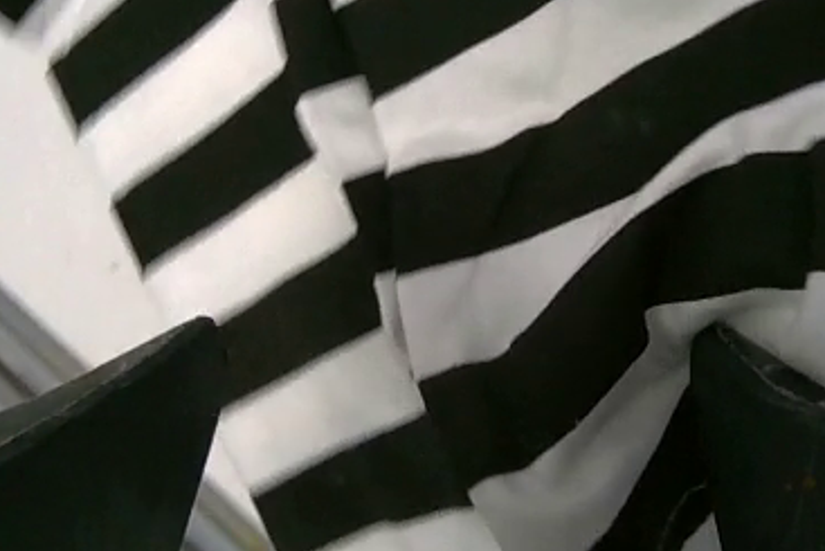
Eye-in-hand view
Query: How far does the striped cloth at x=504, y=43 sit from the gripper fingertips?
[1] 5cm
[2] 3cm
Result: [1]
